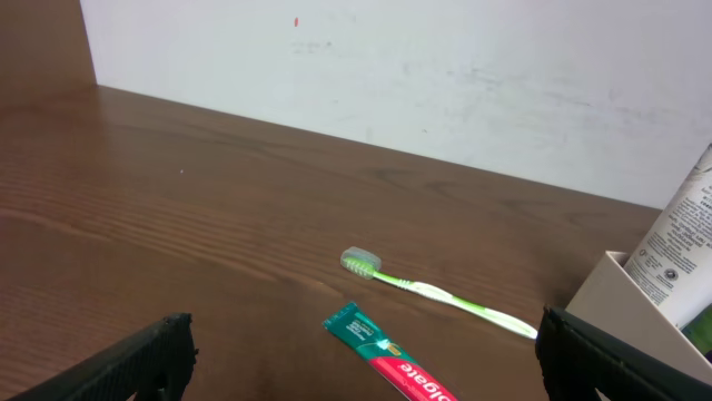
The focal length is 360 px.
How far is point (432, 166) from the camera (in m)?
0.594
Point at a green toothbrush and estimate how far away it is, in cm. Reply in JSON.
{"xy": [359, 261], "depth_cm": 35.5}
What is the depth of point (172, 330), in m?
0.086
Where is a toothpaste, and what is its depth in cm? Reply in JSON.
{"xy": [349, 324], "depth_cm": 29.1}
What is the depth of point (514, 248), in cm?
43.5
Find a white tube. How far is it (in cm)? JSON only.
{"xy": [669, 265], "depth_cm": 24.3}
